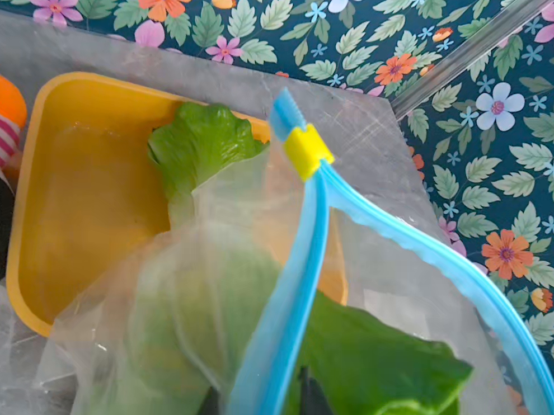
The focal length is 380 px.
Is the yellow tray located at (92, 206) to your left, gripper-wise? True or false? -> True.
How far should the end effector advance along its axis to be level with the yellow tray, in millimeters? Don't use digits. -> Two hundred eighty-nine millimetres.
